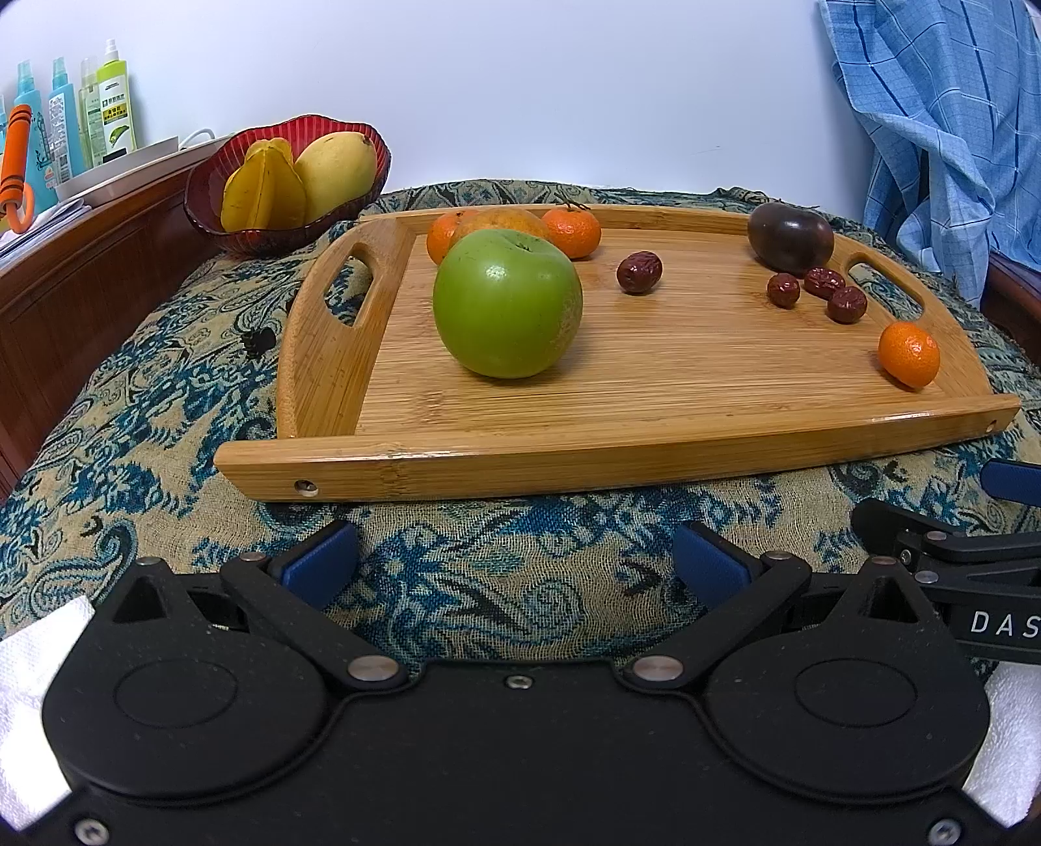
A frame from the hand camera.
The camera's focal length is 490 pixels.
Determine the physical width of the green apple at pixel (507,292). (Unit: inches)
2.3
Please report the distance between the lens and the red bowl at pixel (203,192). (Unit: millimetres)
394
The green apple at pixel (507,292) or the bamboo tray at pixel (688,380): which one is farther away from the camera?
bamboo tray
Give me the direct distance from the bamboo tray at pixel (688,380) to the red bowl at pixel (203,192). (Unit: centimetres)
49.6
